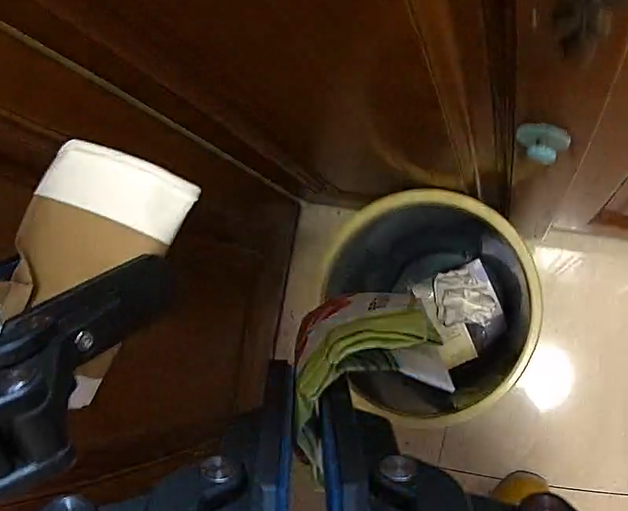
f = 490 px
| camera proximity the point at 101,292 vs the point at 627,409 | point at 101,292 |
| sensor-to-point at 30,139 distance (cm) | 30.1 |
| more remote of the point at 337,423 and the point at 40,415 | point at 337,423 |
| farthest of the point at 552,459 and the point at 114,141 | point at 552,459 |
